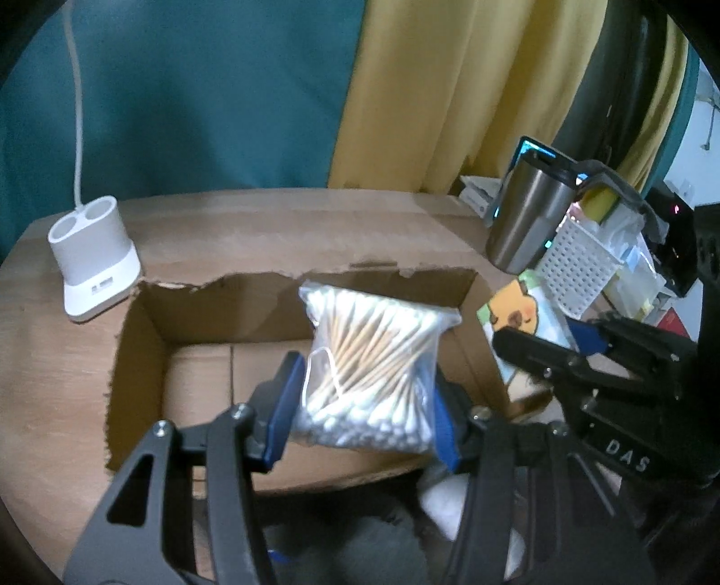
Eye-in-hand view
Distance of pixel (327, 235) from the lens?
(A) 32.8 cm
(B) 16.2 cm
A
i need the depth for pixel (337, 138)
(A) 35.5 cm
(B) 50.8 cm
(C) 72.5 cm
A
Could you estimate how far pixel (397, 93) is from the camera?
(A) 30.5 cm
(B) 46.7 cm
A
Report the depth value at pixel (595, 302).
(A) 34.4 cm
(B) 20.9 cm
A
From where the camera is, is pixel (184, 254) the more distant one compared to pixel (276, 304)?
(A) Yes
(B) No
A
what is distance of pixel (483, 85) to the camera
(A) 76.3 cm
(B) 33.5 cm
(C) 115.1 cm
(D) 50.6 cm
B
